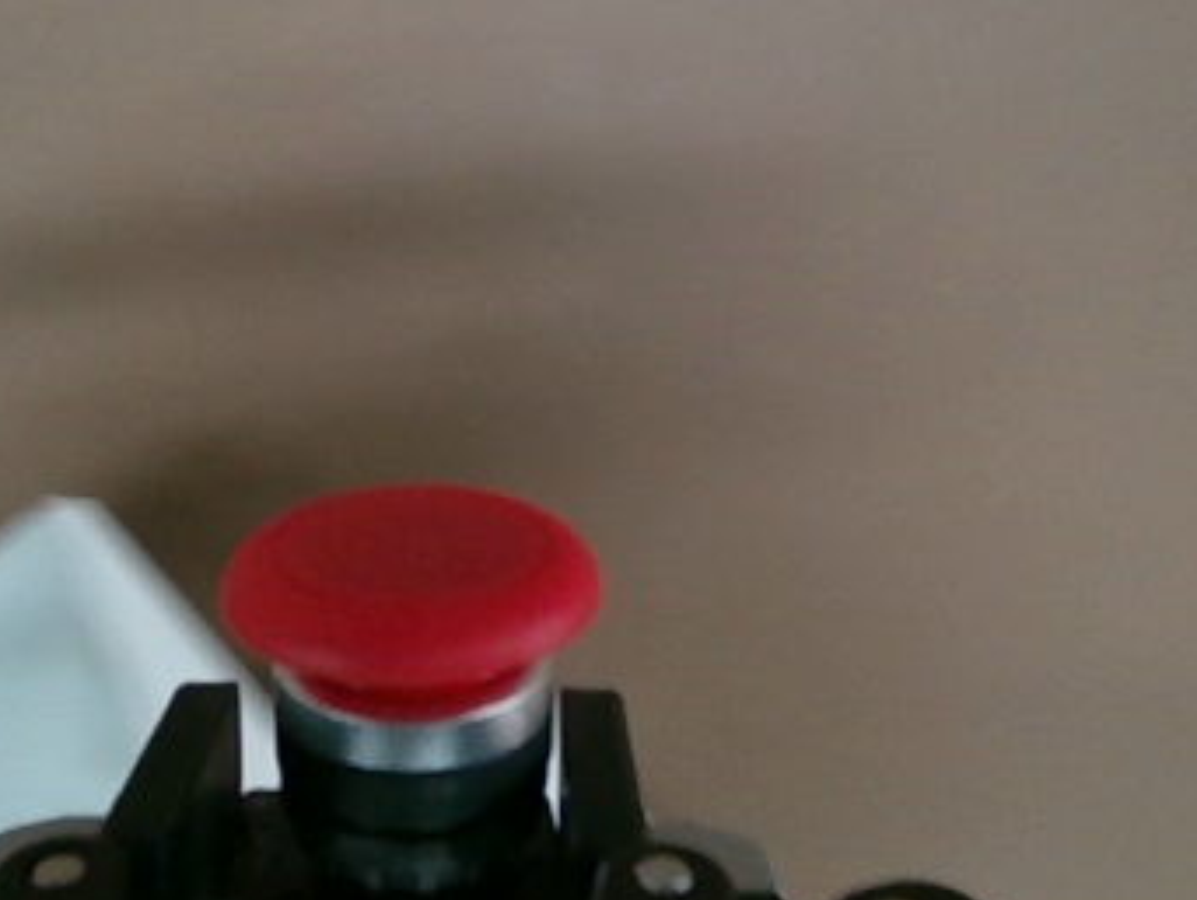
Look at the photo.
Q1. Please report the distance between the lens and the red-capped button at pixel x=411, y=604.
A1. 13.2 cm.

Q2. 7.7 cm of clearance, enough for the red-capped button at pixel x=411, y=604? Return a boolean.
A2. True

